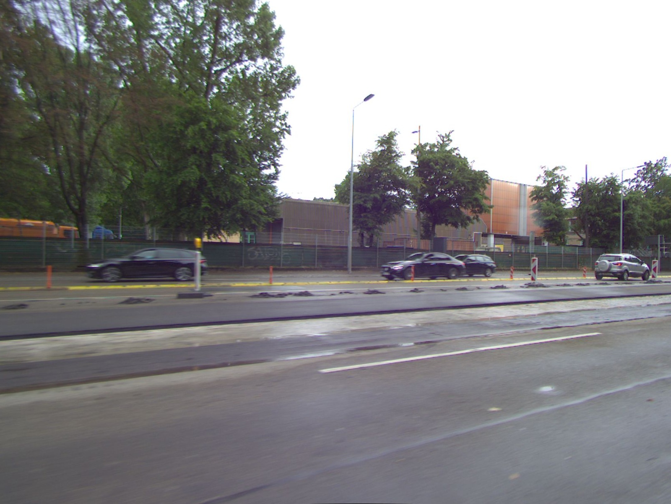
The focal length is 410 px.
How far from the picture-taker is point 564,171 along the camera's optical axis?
44.6 meters

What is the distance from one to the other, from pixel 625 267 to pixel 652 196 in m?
34.8

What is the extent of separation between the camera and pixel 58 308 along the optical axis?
8796 millimetres

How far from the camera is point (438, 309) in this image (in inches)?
398

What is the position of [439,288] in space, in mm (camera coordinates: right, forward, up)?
(3700, 14471, -1235)

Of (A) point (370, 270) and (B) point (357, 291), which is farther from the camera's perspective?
(A) point (370, 270)

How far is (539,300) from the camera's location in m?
12.4

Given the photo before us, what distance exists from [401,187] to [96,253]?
64.5ft

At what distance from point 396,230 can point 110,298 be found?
48.1 m

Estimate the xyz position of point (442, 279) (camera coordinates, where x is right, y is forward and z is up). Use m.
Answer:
(5.09, 19.24, -1.23)

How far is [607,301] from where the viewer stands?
1210 cm

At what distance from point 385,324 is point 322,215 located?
4358 centimetres

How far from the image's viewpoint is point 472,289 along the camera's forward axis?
548 inches

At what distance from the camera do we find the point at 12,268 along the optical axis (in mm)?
21118

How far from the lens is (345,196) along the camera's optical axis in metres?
31.6

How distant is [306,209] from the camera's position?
165 ft

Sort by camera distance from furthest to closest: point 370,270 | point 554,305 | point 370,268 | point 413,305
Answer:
point 370,268, point 370,270, point 554,305, point 413,305

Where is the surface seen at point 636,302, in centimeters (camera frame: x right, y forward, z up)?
(930, 1214, -150)

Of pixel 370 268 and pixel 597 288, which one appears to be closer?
pixel 597 288

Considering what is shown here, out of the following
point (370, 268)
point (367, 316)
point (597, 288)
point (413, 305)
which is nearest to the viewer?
point (367, 316)

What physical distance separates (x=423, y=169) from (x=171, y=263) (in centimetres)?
2128

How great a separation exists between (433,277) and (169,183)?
1482 cm

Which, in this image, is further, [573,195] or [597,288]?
[573,195]
